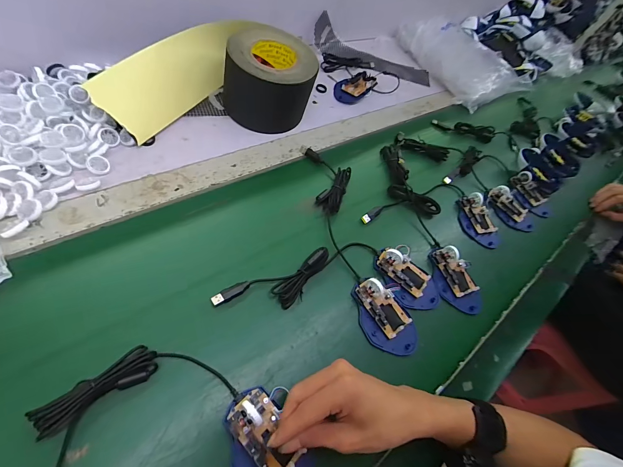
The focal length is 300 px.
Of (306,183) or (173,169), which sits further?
(306,183)

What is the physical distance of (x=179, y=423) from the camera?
30.3 cm

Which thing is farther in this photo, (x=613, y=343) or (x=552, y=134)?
(x=552, y=134)

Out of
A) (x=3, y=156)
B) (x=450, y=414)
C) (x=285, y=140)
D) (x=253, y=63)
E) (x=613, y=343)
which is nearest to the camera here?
(x=450, y=414)

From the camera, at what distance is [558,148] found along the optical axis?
80.7 centimetres

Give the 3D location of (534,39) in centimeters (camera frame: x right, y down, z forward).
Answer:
(85.6, -74.7, 116.6)

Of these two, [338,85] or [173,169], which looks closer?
[173,169]

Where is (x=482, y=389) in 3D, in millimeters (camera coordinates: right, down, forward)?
(221, 202, 391)

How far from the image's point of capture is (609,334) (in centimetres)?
60.7

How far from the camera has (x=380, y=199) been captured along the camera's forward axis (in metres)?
0.54

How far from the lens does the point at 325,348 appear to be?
14.82 inches

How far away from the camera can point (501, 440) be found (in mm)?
297

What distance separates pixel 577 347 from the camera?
706mm

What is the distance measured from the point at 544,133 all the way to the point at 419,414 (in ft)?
3.10

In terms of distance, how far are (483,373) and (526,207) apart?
0.41 m

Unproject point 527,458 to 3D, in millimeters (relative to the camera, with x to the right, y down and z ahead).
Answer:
(220, 230, 309)

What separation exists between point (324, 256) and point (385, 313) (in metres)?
0.11

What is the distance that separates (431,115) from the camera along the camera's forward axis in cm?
77.1

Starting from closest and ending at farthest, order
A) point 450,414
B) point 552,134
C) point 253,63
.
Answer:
point 450,414, point 253,63, point 552,134

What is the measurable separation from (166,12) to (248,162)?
1.371 ft

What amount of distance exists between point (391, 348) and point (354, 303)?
7.3 centimetres

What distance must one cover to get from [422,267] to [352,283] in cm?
13.0

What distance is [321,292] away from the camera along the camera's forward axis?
0.41 m
